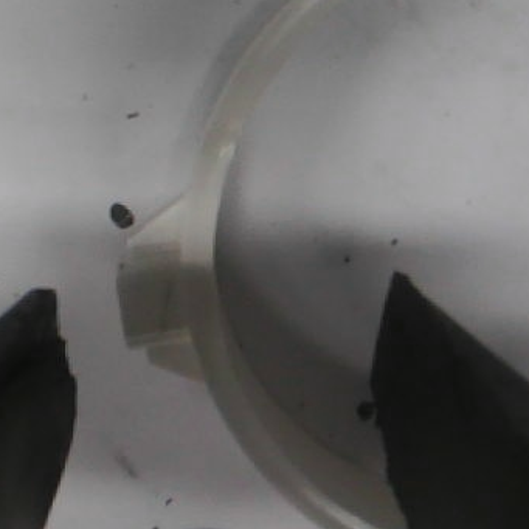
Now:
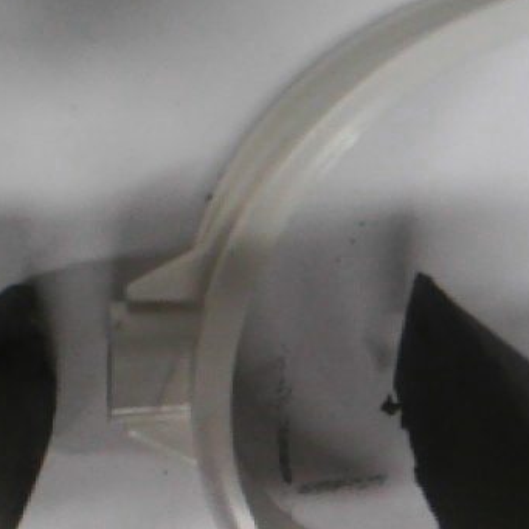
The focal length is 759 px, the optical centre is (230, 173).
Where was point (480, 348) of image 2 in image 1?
on the gripper
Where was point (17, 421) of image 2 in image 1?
on the gripper
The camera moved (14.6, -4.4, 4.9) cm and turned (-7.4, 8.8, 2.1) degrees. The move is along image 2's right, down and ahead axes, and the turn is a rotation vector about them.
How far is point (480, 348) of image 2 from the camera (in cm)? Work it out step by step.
Match in image 1: it moves with the camera, so can't triangulate
Depth ≈ 9.7 cm
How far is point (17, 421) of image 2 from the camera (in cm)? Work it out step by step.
Match in image 1: it moves with the camera, so can't triangulate
Depth ≈ 10.5 cm
